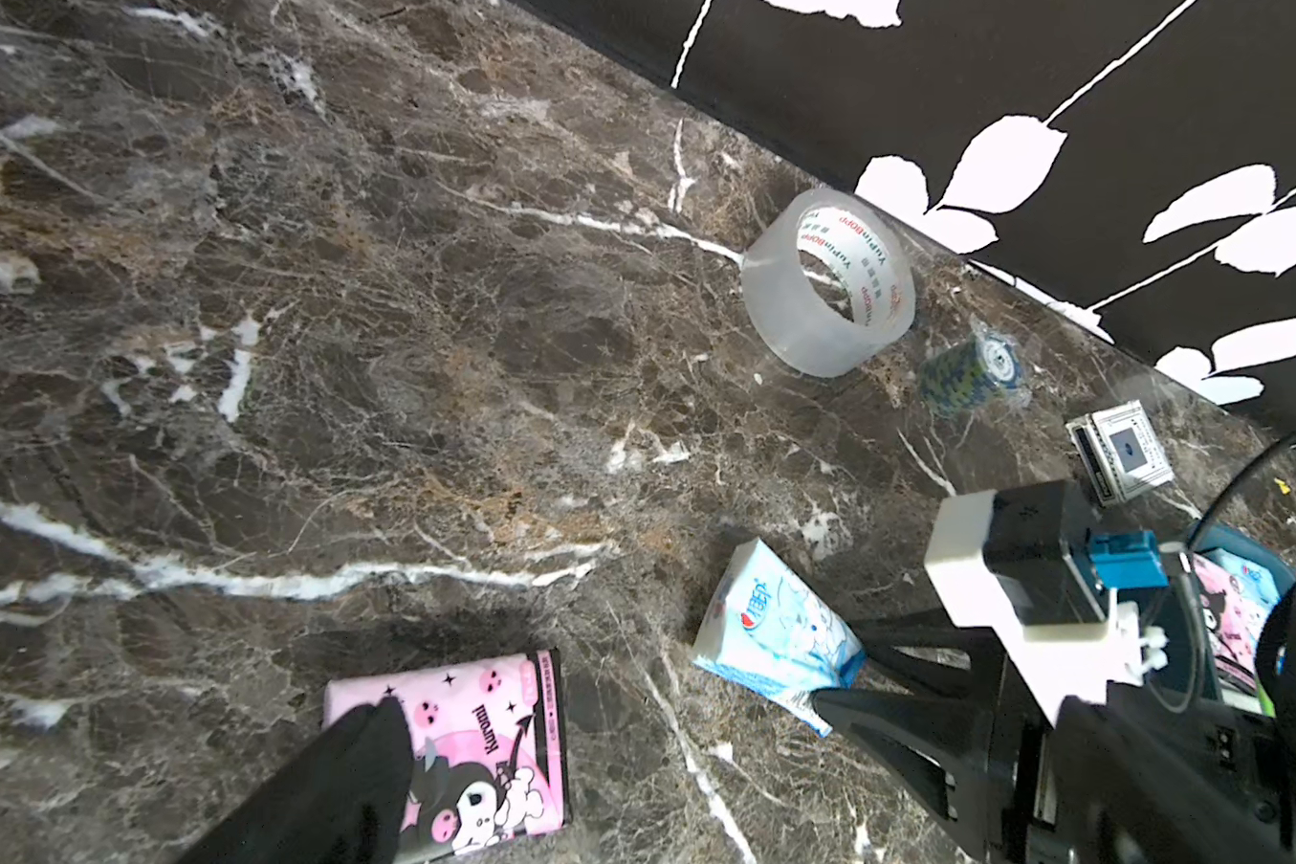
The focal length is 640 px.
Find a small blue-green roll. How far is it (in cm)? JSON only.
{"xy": [975, 372], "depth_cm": 40.0}
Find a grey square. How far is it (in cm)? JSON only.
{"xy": [1124, 456], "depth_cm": 50.0}
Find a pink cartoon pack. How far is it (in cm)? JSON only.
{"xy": [487, 756], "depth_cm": 20.7}
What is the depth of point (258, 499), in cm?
22.6
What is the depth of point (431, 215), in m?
0.302
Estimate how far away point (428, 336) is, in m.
0.278
